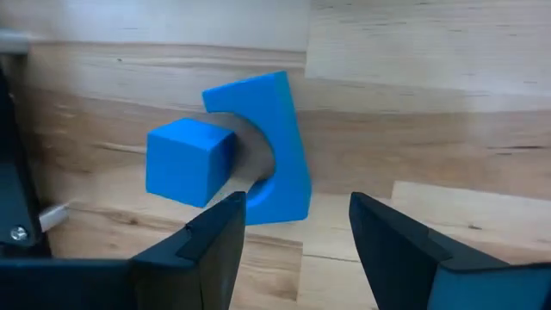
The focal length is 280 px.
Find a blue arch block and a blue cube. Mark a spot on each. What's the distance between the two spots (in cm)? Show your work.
Blue arch block: pixel (280, 147), depth ≈ 11.1 cm
Blue cube: pixel (190, 161), depth ≈ 12.0 cm
Gap across the image ≈ 3.9 cm
Depth gap = 12.0 - 11.1 = 0.9 cm
Total distance = √(gap across the image² + depth gap²) = √(3.9² + 0.9²) = 4.0 cm
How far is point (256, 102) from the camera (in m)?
0.107
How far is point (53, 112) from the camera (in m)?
0.163
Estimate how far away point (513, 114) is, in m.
0.116
